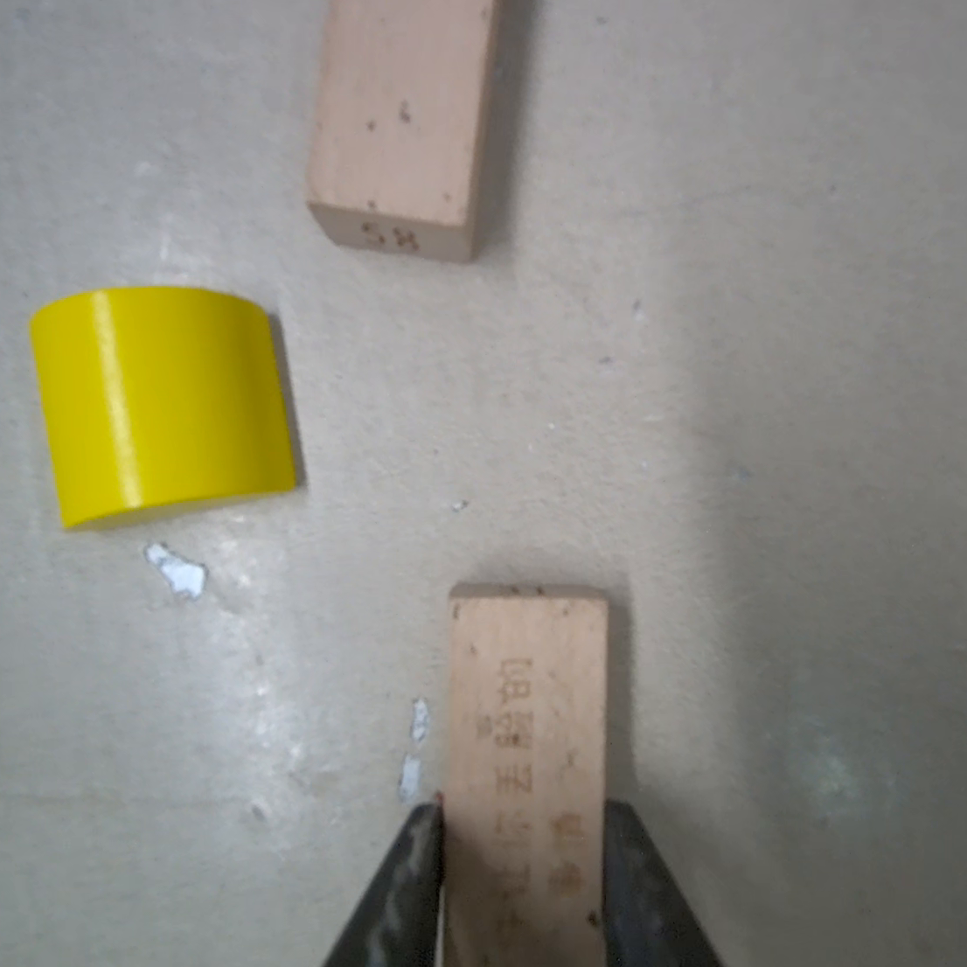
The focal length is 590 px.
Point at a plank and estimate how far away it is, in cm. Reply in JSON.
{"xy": [529, 645], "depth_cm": 9.0}
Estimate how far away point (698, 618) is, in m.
0.105
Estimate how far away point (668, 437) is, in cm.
10.5
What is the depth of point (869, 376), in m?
0.106
